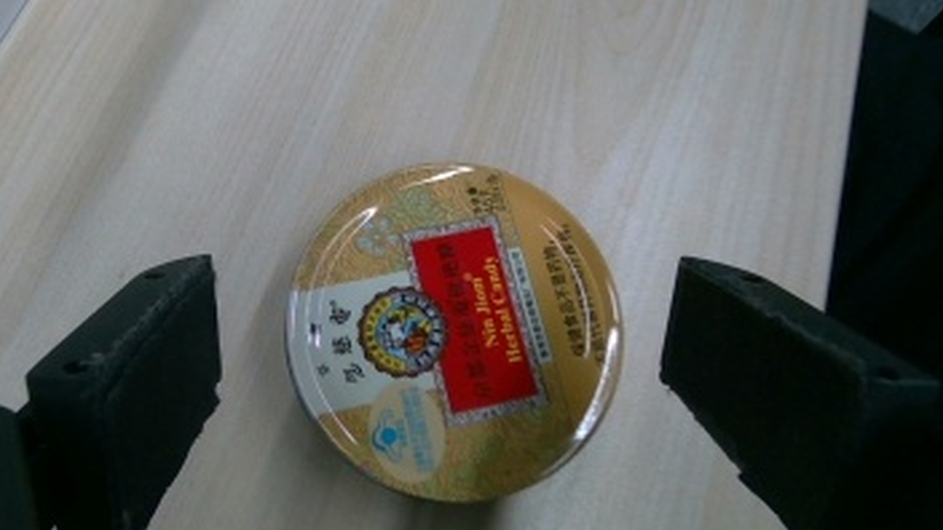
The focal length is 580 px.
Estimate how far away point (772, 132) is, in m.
0.164
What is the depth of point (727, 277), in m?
0.085
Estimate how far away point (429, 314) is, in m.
0.119
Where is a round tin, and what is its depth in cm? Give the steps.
Pixel: (454, 349)
Edges: (454, 164), (454, 499)
Size in the image = 499 − 164 = 335 px
Actual size ≈ 6.9 cm
Depth = focal length × actual size ÷ size in the image = 580 × 6.9 ÷ 335 = 11.9 cm
